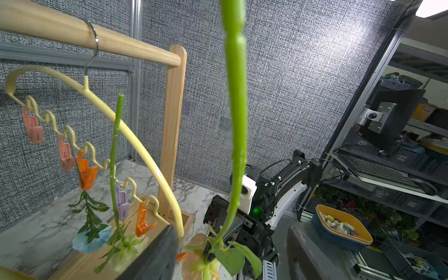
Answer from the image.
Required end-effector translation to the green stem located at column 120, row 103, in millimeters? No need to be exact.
left by 136 millimetres; up by 41 millimetres; forward by 133 millimetres

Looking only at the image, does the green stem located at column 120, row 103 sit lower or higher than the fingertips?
higher

